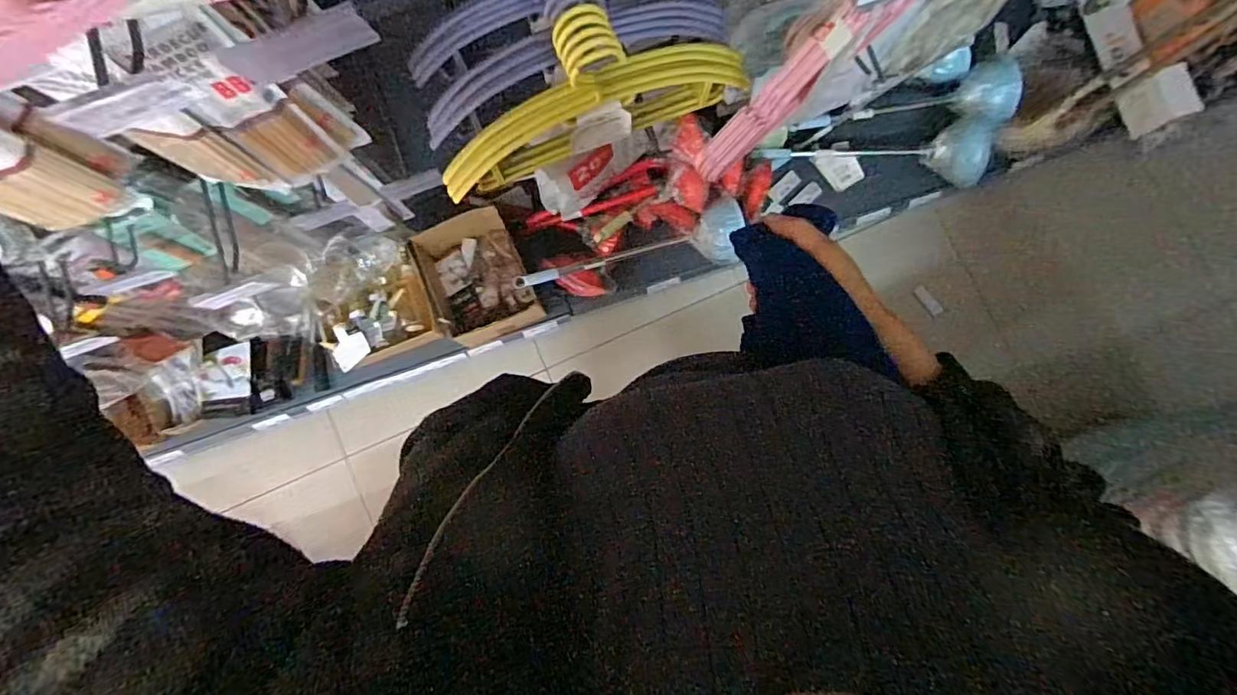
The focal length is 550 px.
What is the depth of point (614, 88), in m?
0.613
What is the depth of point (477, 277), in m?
1.254
